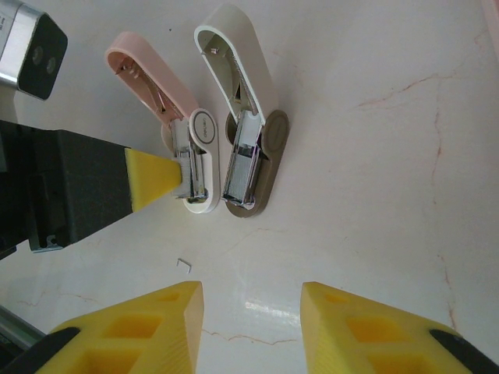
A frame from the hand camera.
### Tell me whether the hinge marking @ [203, 125] is left or right of the end effector.
left

### tcp to the hinge marking @ [203, 125] along the approach axis, how far
124 mm

